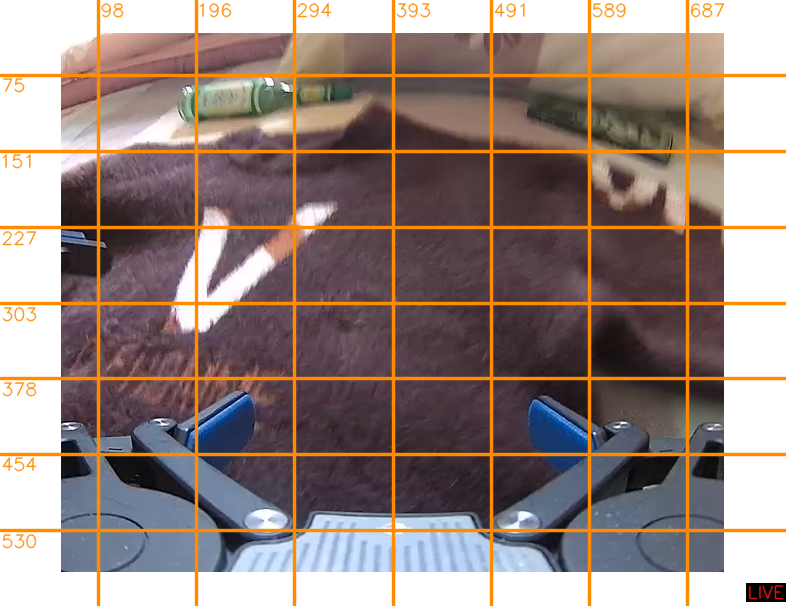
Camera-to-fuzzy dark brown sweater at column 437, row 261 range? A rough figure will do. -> About 229 millimetres from the camera.
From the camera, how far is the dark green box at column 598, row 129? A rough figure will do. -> Roughly 364 millimetres.
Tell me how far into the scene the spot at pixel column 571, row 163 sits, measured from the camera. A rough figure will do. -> I'd say 276 millimetres.
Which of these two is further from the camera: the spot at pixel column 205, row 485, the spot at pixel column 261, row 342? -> The spot at pixel column 261, row 342 is further.
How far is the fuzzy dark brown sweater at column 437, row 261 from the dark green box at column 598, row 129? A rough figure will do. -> 271 millimetres
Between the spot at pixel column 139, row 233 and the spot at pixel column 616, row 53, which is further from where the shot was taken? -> I'd go with the spot at pixel column 616, row 53.
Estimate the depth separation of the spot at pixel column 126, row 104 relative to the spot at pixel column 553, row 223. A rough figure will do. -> Estimated 427 millimetres.
